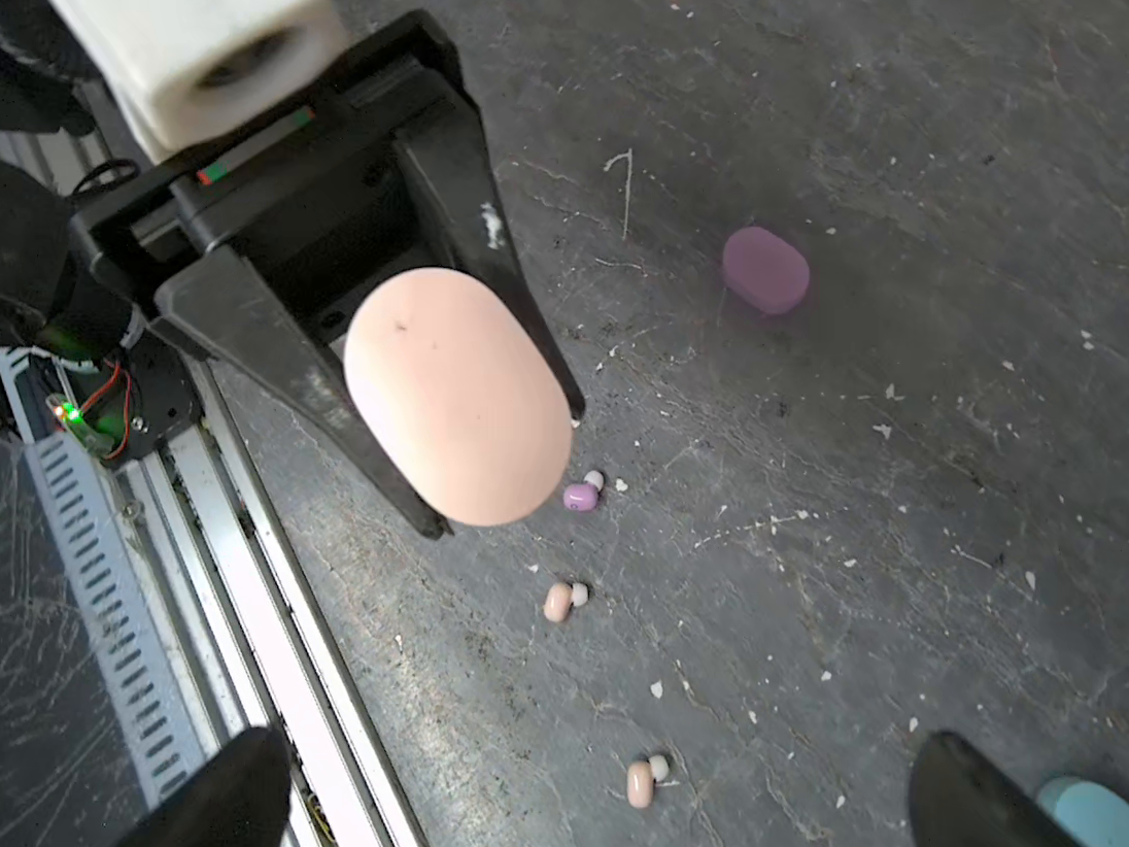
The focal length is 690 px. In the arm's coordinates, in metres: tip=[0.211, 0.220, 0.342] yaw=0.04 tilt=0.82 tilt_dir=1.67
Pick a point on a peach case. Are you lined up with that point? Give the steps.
Peach case: pixel (457, 396)
Spot straight below the gripper: (646, 671)
Offset right in the picture ≈ -0.037 m
Offset up in the picture ≈ 0.064 m
Picture right, in the arm's axes = (cos(yaw), sin(yaw)) = (cos(0.04), sin(0.04)) = (0.999, 0.040)
Picture up, in the arm's axes = (-sin(yaw), cos(yaw)) = (-0.040, 0.999)
Move = offset right × picture right + offset up × picture up = -0.037 × (0.999, 0.040) + 0.064 × (-0.040, 0.999) = (-0.040, 0.062) m
Target = tip + move = (0.211, 0.220) + (-0.040, 0.062) = (0.171, 0.282) m
Distance to move = √((-0.040)² + 0.062²) = 0.074 m
Lined up (within 0.02 m)? 0.074 ≥ 0.02, so no
